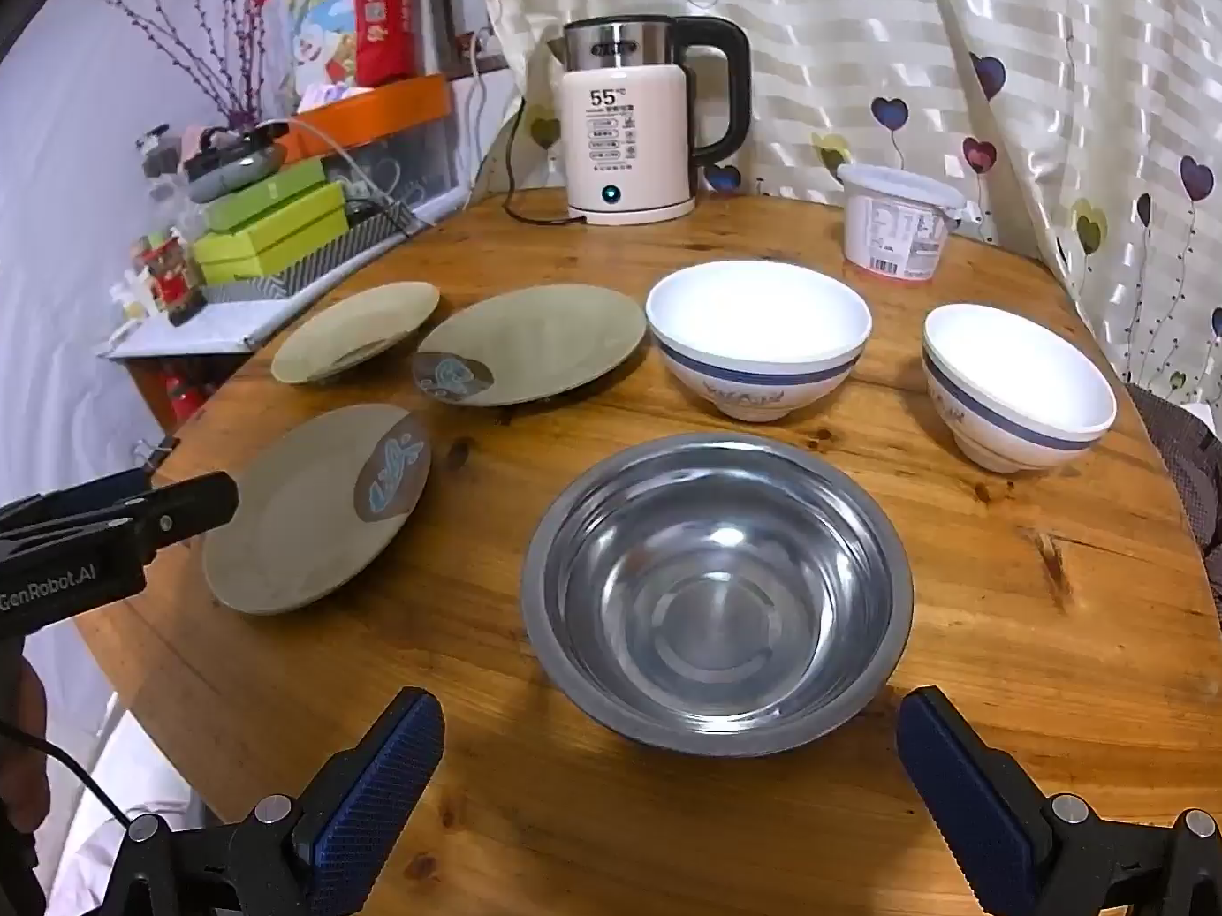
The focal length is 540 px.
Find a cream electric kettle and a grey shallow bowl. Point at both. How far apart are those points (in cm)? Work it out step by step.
Cream electric kettle: pixel (625, 92), depth: about 39.4 cm
Grey shallow bowl: pixel (718, 594), depth: about 20.9 cm
Gap across the image: about 45.2 cm
Depth gap = 39.4 - 20.9 = 18.5 cm
Straight-line distance = sqrt(gap across the image^2 + depth gap^2) = sqrt(45.2^2 + 18.5^2) = 48.8 cm
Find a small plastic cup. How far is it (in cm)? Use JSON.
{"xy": [899, 215], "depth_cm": 35.7}
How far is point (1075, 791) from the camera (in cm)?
14.6
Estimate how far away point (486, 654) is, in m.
0.20
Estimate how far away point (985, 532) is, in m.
0.23
